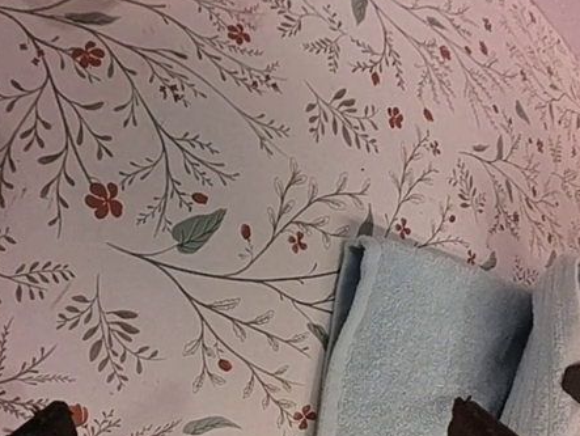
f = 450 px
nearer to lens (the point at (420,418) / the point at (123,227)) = point at (123,227)
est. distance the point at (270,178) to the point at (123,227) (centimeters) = 8.7
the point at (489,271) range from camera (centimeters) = 35.4
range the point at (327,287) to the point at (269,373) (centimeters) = 6.2
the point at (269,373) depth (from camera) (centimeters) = 23.6
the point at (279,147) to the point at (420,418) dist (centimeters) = 21.2
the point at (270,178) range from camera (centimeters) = 24.9
